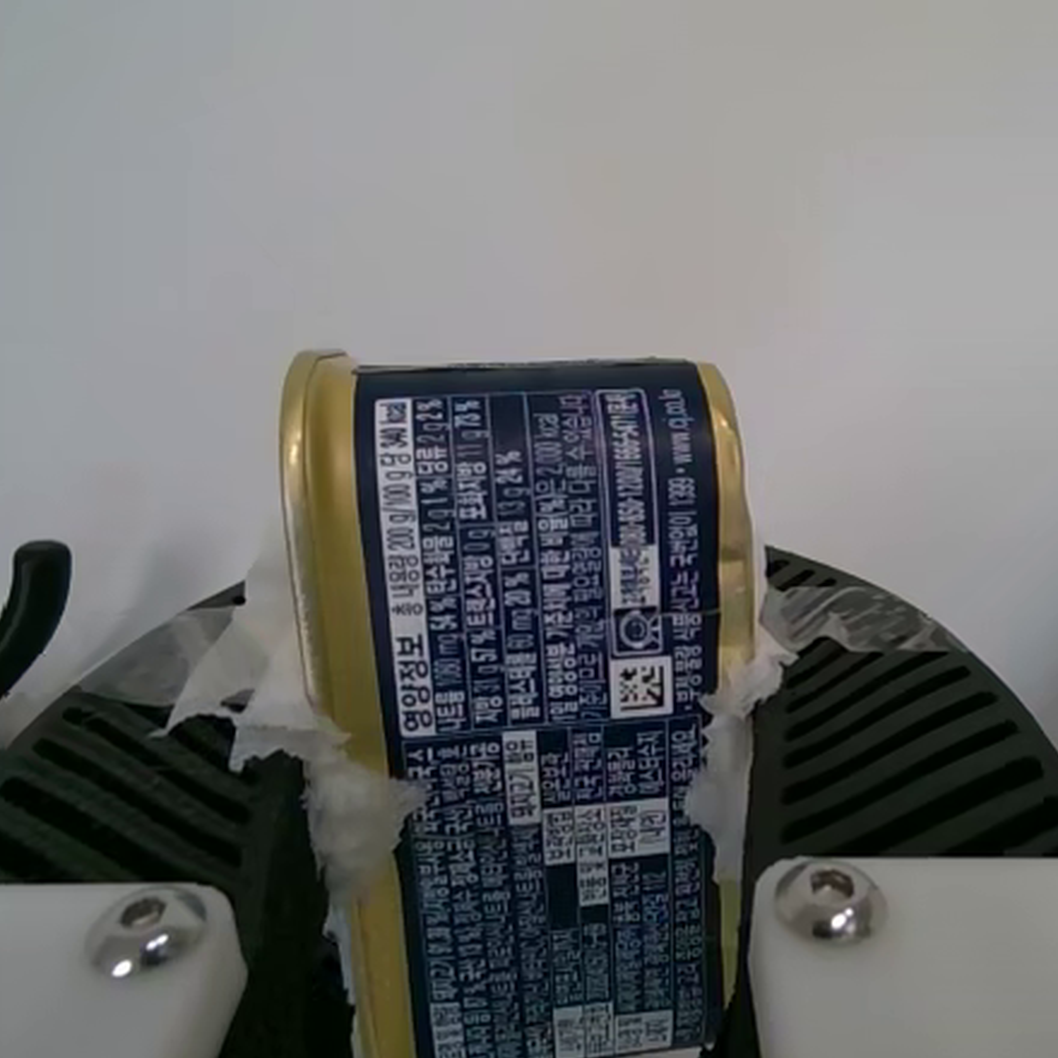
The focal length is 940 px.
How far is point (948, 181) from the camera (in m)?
0.332
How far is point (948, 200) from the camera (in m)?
0.335
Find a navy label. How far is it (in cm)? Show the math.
Location: (537, 503)
Opposite edges: (386, 727), (700, 707)
Apparent size = √((700 - 386)² + (727 - 707)²) = 315 px
True size ≈ 3.4 cm
Depth = focal length × true size / apparent size = 940 × 3.4 / 315 = 10.1 cm
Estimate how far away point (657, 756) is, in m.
0.103
